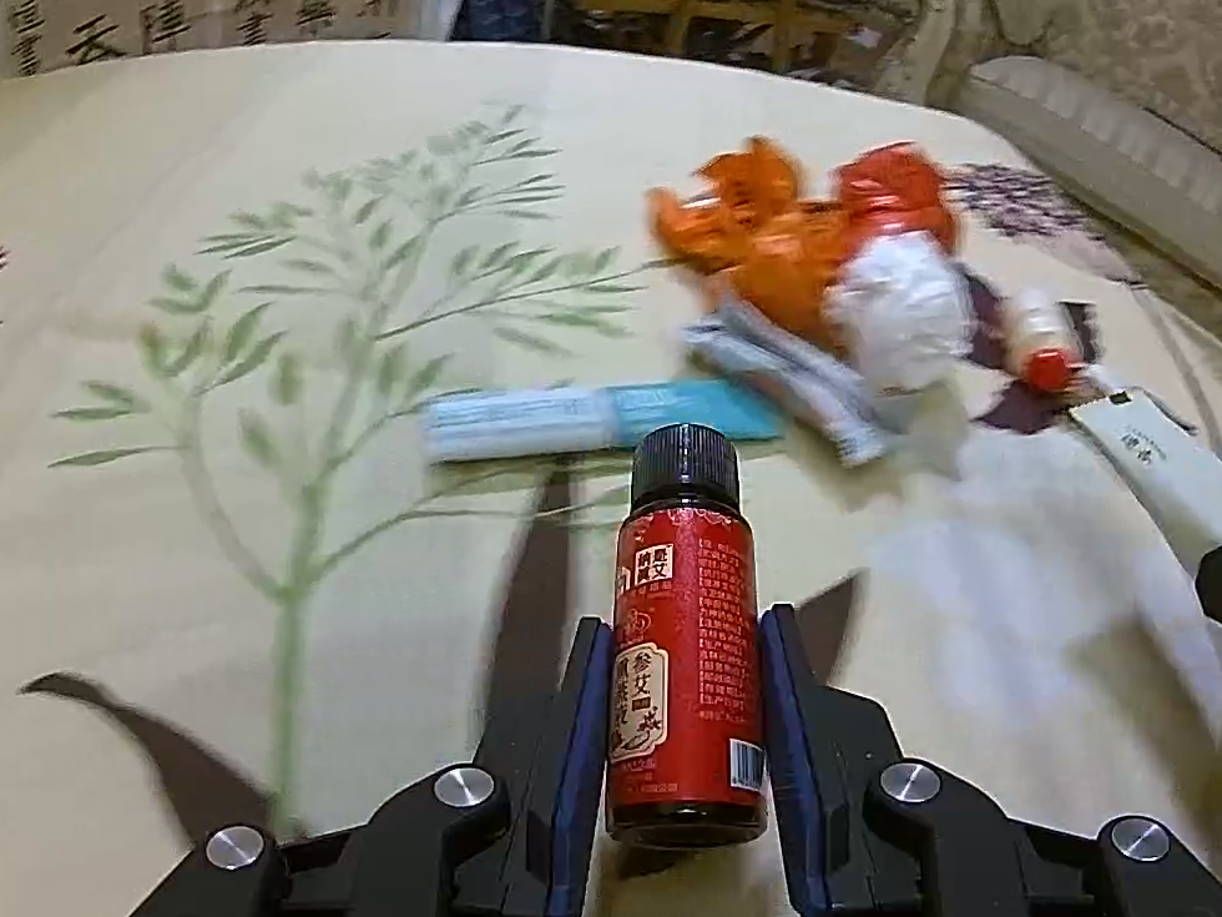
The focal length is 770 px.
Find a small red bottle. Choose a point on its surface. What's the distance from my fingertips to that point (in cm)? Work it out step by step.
Where the fingertips would meet: at (682, 651), depth ≈ 13.1 cm
Small red bottle: at (685, 759), depth ≈ 9.8 cm
Ahead = object depth − fingertip depth = 9.8 − 13.1 = -3.3 cm
Right of the fingertips ≈ 0.0 cm
Down from the fingertips ≈ 0.7 cm
Total distance = √(ahead² + right² + down²) = √((-3.3)² + 0.0² + 0.7²) = 3.4 cm
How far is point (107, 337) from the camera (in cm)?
18.6
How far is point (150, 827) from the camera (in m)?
0.105
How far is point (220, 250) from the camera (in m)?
0.225
